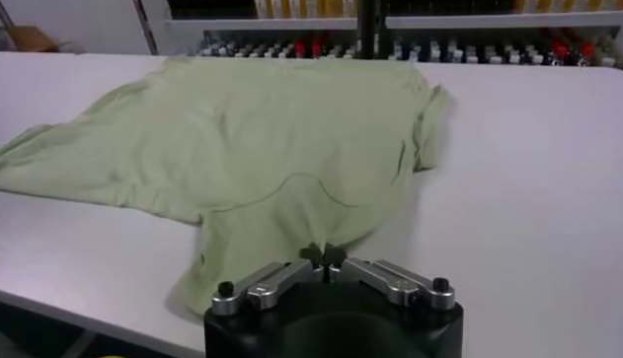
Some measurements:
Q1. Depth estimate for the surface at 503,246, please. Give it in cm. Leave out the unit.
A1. 29.4

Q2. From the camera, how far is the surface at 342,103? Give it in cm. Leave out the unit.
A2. 52.5

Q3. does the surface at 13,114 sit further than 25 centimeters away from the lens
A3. Yes

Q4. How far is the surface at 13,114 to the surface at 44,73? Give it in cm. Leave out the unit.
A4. 21.0

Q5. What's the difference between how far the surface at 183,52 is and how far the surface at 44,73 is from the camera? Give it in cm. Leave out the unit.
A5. 87.7

